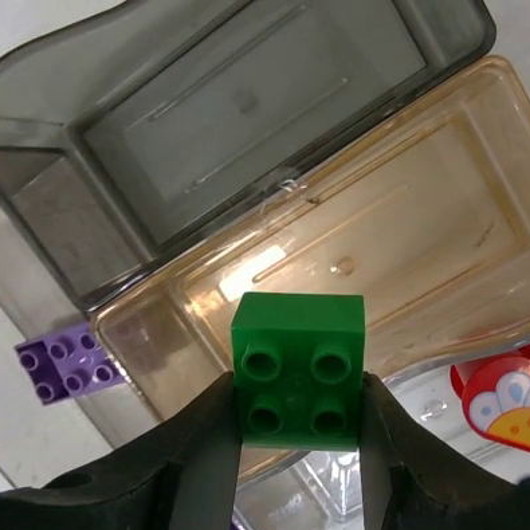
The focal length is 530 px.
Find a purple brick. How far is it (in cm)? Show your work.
Pixel: (65, 362)
Endpoints: (58, 330), (79, 395)
Span in the image = sqrt((79 - 58)^2 + (395 - 330)^2) = 68 px
Actual span: about 3.1 cm
Depth = focal length * actual span / span in the image = 530 * 3.1 / 68 = 24.2 cm
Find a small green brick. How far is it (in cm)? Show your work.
Pixel: (298, 345)
Endpoints: (295, 449), (299, 295)
Span in the image = sqrt((299 - 295)^2 + (449 - 295)^2) = 154 px
Actual span: about 4.1 cm
Depth = focal length * actual span / span in the image = 530 * 4.1 / 154 = 14.1 cm
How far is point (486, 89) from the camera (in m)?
0.157
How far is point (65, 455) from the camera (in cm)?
27.1
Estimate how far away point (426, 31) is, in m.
0.204
